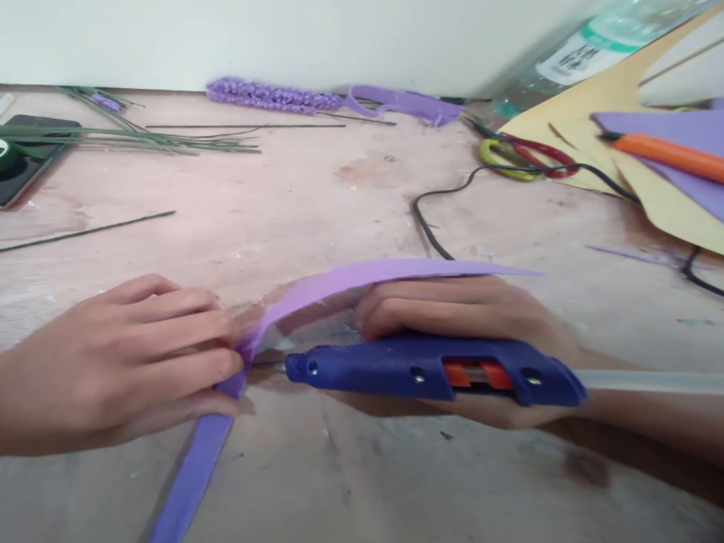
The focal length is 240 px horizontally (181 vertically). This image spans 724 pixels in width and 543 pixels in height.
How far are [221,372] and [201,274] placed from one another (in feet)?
0.34

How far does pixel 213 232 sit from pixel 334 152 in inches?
8.00

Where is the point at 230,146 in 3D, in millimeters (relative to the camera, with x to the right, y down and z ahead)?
(-127, -184, 231)

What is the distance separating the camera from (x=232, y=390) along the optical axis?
0.425ft

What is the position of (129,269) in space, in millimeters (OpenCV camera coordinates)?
(-160, -1, 128)

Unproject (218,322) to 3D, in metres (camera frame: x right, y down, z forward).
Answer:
(-0.059, 0.033, 0.097)

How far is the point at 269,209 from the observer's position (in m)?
0.22

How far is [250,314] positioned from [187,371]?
8.5 centimetres

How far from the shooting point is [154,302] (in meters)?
0.09

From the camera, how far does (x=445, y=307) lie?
151 millimetres

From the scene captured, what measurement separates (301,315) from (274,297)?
26 millimetres

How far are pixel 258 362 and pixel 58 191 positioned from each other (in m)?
0.26

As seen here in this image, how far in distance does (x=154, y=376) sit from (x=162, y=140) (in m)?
0.29

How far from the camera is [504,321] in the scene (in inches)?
5.82

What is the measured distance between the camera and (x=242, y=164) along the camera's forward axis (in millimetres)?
231

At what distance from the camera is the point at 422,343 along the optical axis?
144mm

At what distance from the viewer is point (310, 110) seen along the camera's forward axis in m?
0.32

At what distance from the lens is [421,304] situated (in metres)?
0.15
